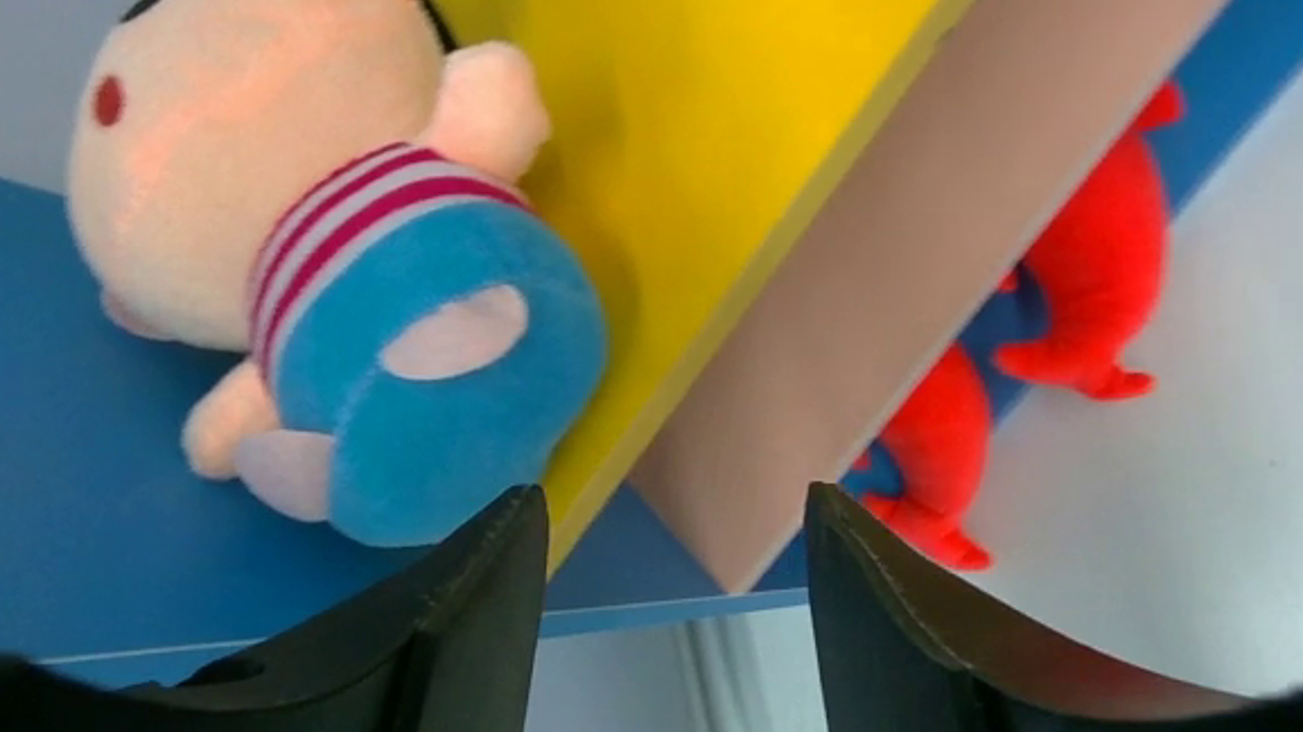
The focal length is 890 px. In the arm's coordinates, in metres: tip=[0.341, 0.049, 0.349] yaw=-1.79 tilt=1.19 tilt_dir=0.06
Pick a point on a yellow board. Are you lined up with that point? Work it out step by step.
Yellow board: at (723, 14)
Spot straight below the gripper: (1068, 569)
Offset right in the image ≈ -0.017 m
Offset up in the image ≈ 0.131 m
Image right, in the arm's axes = (cos(yaw), sin(yaw)) = (cos(-1.79), sin(-1.79)) = (-0.217, -0.976)
Image up, in the arm's axes = (-sin(yaw), cos(yaw)) = (0.976, -0.217)
Move = offset right * image right + offset up * image up = -0.017 * (-0.217, -0.976) + 0.131 * (0.976, -0.217) = (0.132, -0.012) m
New position = tip + move = (0.341, 0.049) + (0.132, -0.012) = (0.473, 0.037) m
Distance to move = sqrt(0.132^2 + (-0.012)^2) = 0.133 m
Lined up (within 0.02 m)? 0.133 >= 0.02, so no
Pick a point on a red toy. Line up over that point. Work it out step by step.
Red toy: at (1098, 258)
Spot straight below the gripper: (1068, 569)
Offset right in the image ≈ 0.035 m
Offset up in the image ≈ 0.127 m
Image right, in the arm's axes = (cos(yaw), sin(yaw)) = (cos(-1.79), sin(-1.79)) = (-0.217, -0.976)
Image up, in the arm's axes = (-sin(yaw), cos(yaw)) = (0.976, -0.217)
Move = offset right * image right + offset up * image up = 0.035 * (-0.217, -0.976) + 0.127 * (0.976, -0.217) = (0.116, -0.062) m
New position = tip + move = (0.341, 0.049) + (0.116, -0.062) = (0.457, -0.013) m
Distance to move = sqrt(0.116^2 + (-0.062)^2) = 0.132 m
Lined up before the move (within 0.02 m)? 0.132 >= 0.02, so no
